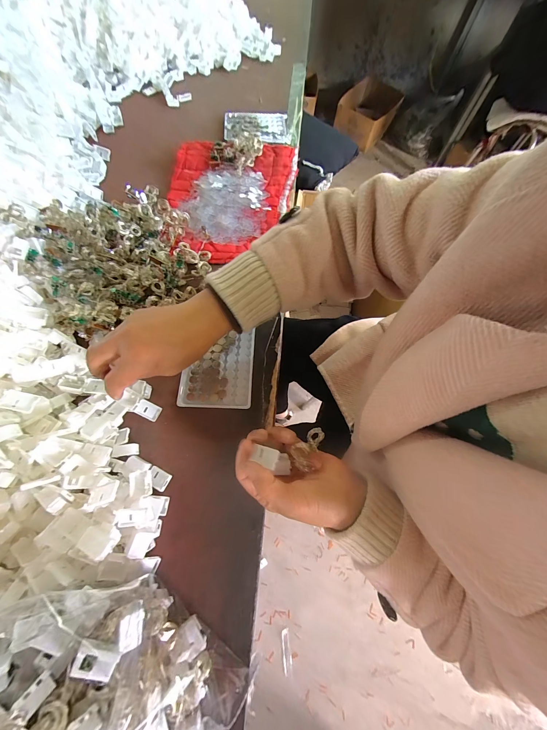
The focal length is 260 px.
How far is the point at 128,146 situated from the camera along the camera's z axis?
1.725ft

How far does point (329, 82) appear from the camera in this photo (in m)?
1.790

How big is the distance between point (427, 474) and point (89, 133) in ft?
2.664

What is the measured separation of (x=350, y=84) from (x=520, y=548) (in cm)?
273.7

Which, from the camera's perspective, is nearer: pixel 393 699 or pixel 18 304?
pixel 18 304

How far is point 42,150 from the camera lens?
17.34 inches

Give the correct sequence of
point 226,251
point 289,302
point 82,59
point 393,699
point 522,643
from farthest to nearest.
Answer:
1. point 393,699
2. point 82,59
3. point 226,251
4. point 289,302
5. point 522,643

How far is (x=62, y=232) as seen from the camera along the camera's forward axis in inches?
14.95

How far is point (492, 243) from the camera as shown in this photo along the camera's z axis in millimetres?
169

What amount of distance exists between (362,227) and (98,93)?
27.80 inches

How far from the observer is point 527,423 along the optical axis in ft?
0.559

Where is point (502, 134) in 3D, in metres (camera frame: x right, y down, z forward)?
(1.043, -1.051, 1.183)

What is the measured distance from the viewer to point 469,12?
1.329m

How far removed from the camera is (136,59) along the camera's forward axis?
1.955 ft

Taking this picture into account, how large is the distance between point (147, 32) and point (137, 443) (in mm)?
921

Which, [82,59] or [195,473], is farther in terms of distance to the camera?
[82,59]

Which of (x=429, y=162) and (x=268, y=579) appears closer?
(x=268, y=579)

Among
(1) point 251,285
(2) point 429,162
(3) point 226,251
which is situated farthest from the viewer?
(2) point 429,162

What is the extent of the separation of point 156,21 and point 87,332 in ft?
2.648

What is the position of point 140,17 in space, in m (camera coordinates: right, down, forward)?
(-0.304, -0.795, 0.595)

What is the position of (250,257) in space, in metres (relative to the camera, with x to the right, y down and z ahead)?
(-0.024, -0.112, 0.272)

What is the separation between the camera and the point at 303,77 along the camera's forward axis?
0.629m

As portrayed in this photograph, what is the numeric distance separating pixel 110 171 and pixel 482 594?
0.767m
